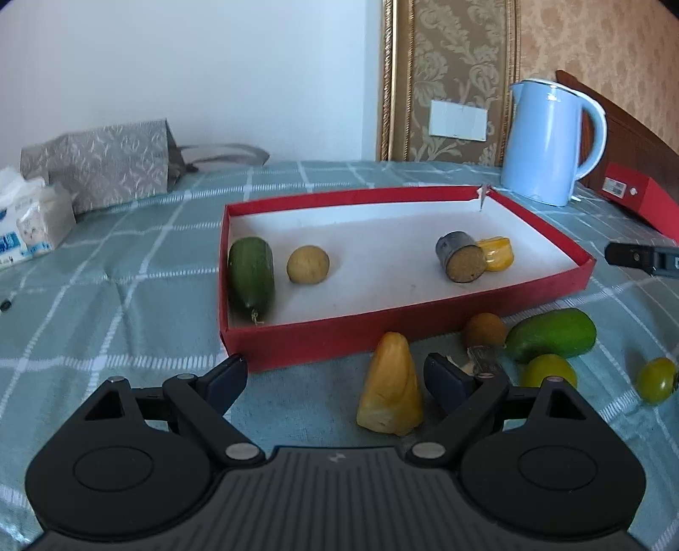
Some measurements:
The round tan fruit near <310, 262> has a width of 3 cm.
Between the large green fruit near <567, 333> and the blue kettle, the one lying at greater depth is the blue kettle.
